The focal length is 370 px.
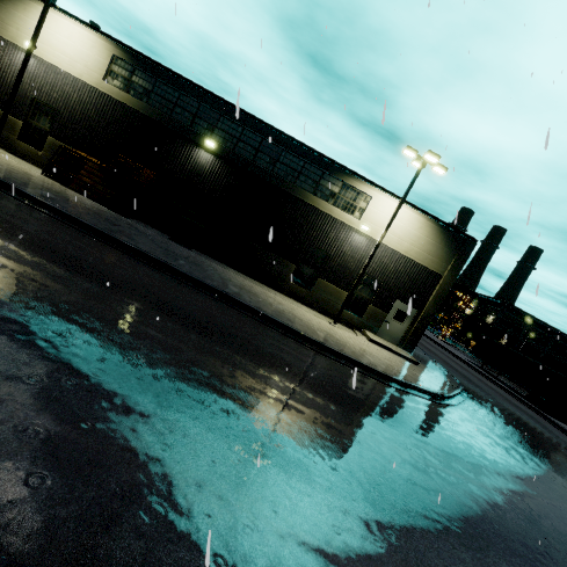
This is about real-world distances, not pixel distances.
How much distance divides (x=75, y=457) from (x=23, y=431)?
2.00ft

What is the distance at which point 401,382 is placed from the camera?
14.9 meters

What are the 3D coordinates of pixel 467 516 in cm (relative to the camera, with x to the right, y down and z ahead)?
(366, 464, 717)

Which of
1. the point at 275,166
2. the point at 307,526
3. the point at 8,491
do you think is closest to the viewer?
the point at 8,491

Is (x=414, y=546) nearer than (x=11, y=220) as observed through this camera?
Yes

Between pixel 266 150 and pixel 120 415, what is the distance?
18772 mm

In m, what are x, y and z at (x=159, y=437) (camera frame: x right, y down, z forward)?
(-1.64, 2.05, 4.86)

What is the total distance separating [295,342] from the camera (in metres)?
13.1

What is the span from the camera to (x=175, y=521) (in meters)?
3.77

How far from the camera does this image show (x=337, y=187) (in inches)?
844

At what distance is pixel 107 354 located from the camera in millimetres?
6187

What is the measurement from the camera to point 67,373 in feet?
17.0

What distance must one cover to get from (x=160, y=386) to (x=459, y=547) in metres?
5.61

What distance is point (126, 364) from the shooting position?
243 inches

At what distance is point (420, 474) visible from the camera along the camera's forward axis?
7904 millimetres

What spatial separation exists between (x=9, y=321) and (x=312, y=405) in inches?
239

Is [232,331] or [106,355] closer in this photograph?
[106,355]

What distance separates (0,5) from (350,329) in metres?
25.8

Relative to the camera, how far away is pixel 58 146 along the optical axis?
62.6 ft

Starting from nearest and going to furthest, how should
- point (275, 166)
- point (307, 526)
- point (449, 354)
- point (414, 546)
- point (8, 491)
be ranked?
point (8, 491) < point (307, 526) < point (414, 546) < point (275, 166) < point (449, 354)

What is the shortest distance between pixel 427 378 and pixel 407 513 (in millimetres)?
13246

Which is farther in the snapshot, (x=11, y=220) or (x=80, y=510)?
(x=11, y=220)

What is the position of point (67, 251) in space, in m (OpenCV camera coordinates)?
(-5.89, -0.86, 10.23)
